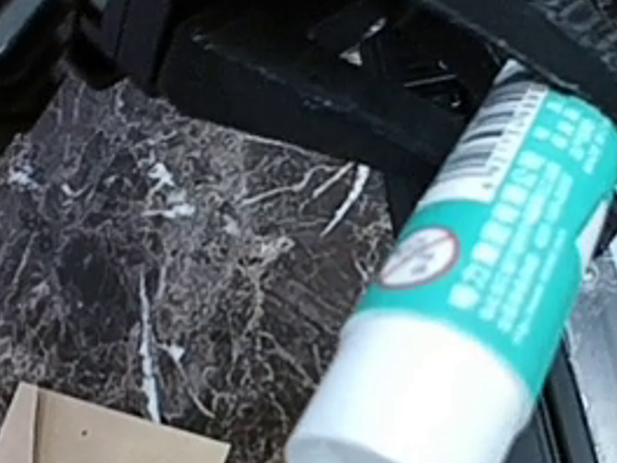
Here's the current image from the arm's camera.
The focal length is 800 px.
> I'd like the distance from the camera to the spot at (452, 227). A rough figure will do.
Approx. 3 inches
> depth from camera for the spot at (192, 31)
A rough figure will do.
Approx. 5 inches
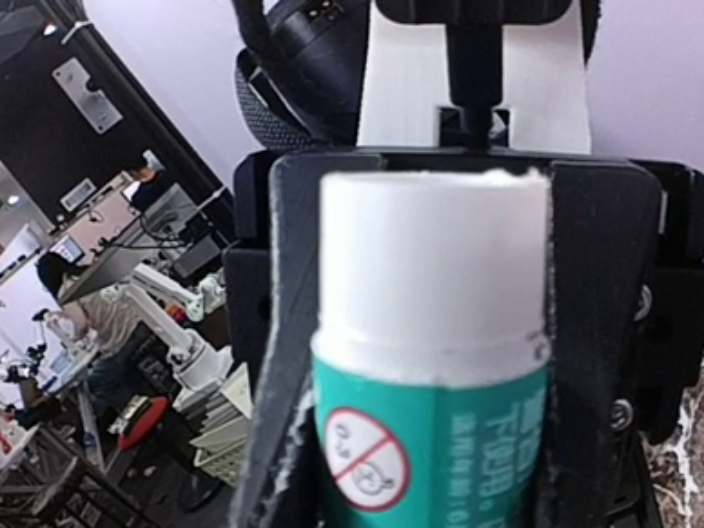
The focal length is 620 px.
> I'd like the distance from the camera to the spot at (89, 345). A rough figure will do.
Approx. 128 inches
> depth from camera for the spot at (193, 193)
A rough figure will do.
Approx. 27 inches
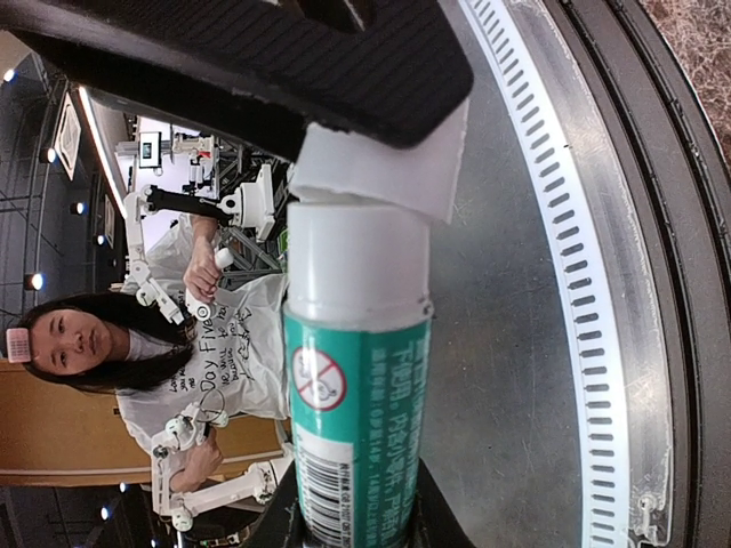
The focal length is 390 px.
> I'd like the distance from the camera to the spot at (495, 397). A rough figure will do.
Approx. 11 inches
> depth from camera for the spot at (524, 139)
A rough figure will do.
Approx. 10 inches
